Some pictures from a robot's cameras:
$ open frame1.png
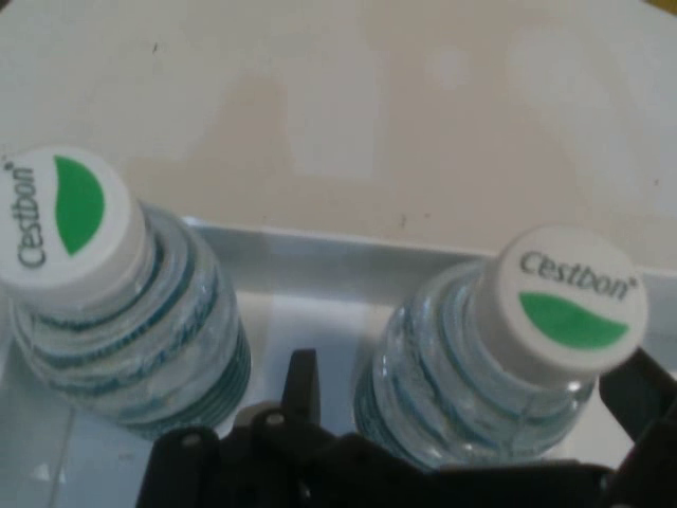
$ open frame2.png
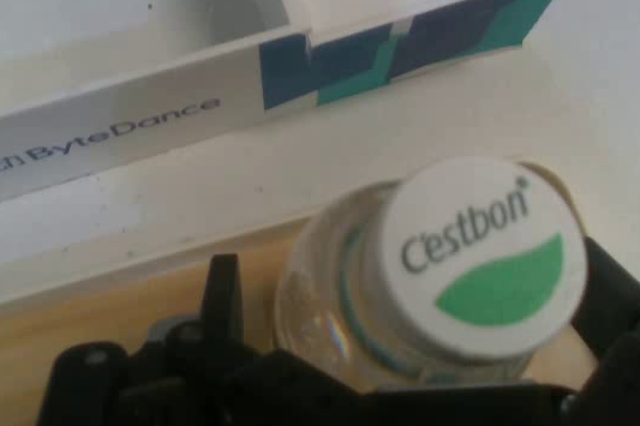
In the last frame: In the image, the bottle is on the right.
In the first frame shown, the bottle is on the right.
